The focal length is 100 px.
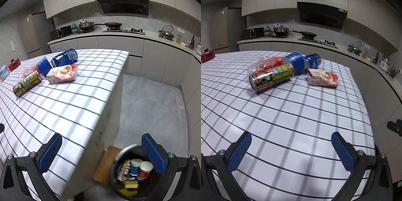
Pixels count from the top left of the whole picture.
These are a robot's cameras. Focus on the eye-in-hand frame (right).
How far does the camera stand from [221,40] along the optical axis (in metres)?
1.24

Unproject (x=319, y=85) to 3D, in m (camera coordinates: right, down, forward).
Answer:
(0.062, -0.051, 0.308)

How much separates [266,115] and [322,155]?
5.77 inches

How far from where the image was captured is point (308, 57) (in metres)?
0.34

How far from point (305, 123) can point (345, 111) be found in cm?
13.1

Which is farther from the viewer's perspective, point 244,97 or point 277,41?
point 277,41

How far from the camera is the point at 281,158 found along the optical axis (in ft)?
0.45

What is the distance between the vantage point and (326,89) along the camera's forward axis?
303 millimetres

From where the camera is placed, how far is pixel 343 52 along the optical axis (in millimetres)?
1361

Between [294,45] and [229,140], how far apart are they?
1.70 metres

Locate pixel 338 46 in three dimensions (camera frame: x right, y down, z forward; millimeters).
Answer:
(796, -1096, 1605)

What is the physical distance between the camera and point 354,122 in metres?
0.22

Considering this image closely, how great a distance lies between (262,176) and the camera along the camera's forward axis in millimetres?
105

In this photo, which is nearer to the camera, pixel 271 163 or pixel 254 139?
pixel 271 163

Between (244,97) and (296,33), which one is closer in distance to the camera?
(244,97)

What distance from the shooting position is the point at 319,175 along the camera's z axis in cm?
12.3

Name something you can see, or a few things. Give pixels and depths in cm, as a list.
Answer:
- table (277, 123): 18.7 cm
- yellow can (271, 77): 24.2 cm

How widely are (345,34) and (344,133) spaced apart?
7.132 ft
